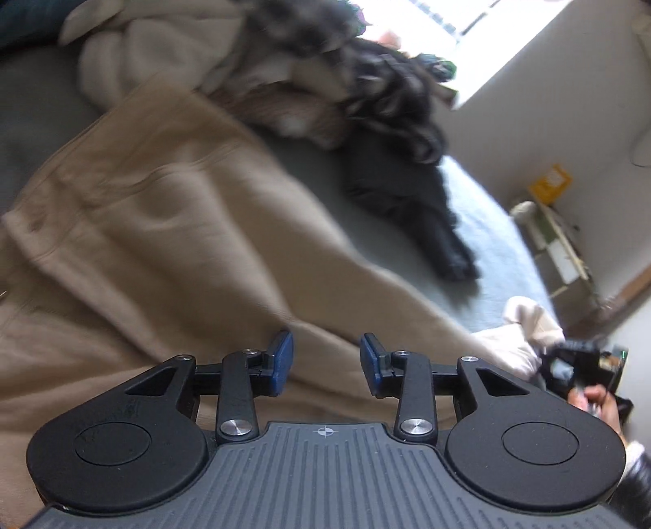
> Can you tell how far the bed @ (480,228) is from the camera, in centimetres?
70.7 centimetres
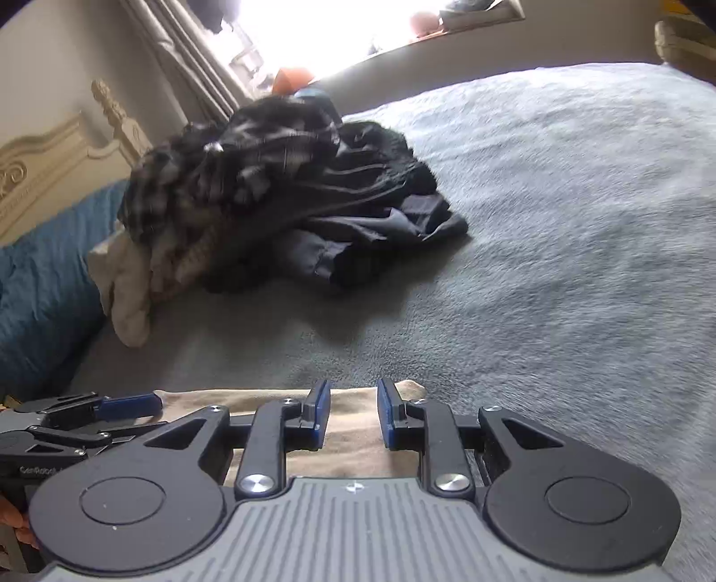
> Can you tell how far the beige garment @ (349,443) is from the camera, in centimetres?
15.9 centimetres
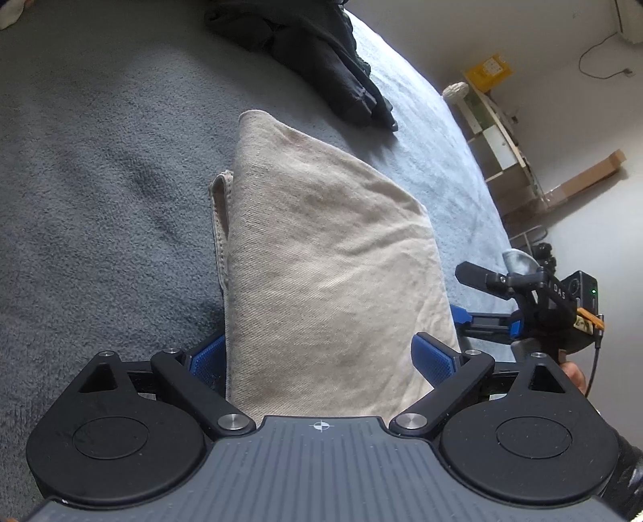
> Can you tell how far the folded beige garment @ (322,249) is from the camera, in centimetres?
14.5 centimetres
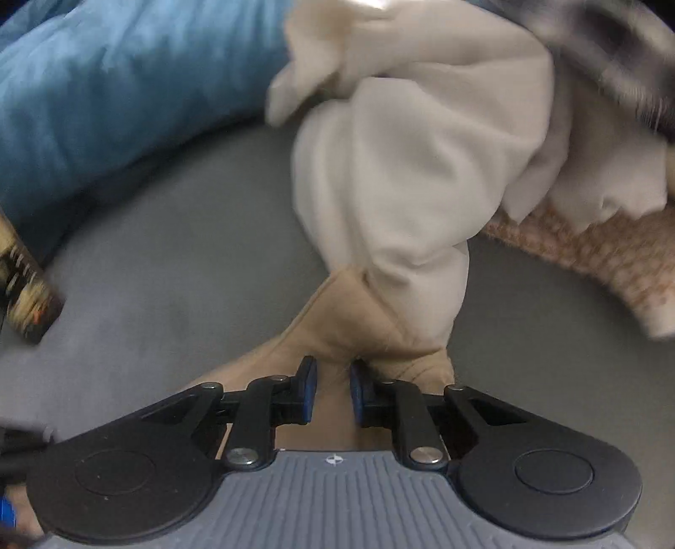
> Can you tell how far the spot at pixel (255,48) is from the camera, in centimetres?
22.6 centimetres
